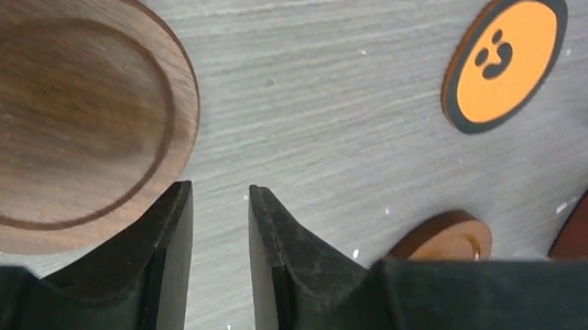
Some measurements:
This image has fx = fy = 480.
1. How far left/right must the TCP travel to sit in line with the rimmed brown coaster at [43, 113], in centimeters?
Close to 5.1 centimeters to the left.
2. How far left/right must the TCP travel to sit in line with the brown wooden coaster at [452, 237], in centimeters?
Close to 13.9 centimeters to the right.
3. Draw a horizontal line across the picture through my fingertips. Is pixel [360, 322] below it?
Yes.
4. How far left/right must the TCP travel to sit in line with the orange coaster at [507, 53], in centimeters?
Close to 14.8 centimeters to the right.
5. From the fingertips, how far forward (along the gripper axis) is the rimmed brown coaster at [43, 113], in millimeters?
Still 13 millimeters.
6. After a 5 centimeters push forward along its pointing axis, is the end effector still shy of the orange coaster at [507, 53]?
Yes
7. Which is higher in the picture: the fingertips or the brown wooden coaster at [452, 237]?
The fingertips are higher in the picture.
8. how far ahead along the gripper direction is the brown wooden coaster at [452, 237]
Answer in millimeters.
Around 53 millimeters forward.
